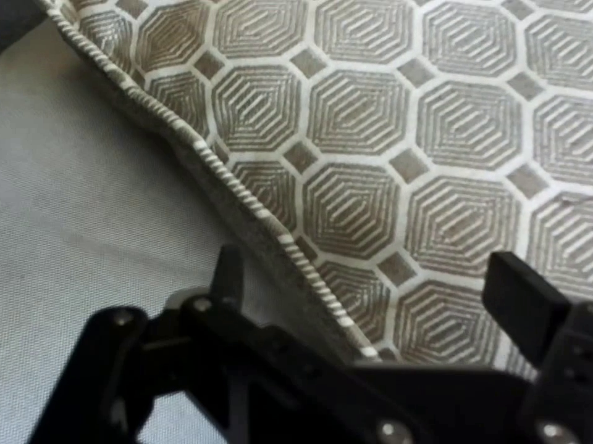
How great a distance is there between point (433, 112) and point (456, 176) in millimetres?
32

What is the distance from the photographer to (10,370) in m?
0.228

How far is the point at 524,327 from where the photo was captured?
0.138 m

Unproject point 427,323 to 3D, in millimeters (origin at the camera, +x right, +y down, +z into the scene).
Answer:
(57, 44, 200)

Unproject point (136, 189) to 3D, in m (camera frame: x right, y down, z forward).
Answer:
(-0.104, -0.021, 0.288)

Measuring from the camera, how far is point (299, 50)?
0.218 meters

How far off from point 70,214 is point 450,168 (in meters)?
0.218

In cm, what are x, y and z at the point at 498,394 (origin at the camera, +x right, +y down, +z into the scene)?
(3.9, 3.4, 9.1)

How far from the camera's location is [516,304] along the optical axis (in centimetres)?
14.3

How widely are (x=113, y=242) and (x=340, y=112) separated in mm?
158

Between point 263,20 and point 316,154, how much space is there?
7.3 cm

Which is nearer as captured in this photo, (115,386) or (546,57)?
(115,386)

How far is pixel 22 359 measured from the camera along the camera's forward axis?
23.2cm

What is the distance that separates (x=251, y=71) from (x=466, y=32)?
0.104 metres

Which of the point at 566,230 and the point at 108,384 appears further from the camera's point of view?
the point at 566,230

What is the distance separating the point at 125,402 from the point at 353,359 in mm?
145

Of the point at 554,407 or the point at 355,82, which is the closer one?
the point at 554,407

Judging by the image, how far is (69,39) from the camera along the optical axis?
0.799 feet

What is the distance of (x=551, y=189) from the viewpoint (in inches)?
7.91

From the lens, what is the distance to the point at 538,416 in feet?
0.244

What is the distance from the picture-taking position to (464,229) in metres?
0.199
